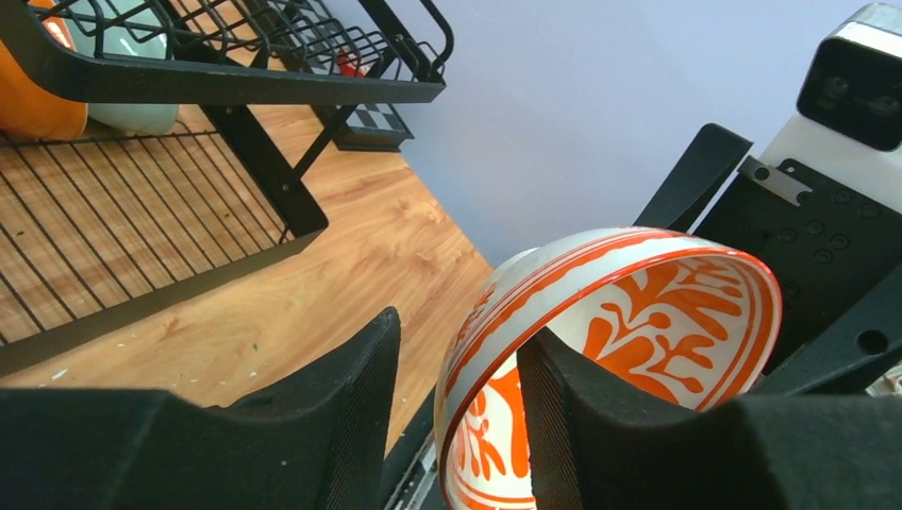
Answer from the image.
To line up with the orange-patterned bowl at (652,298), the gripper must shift right.
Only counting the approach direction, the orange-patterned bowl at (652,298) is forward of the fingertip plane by 13 millimetres.
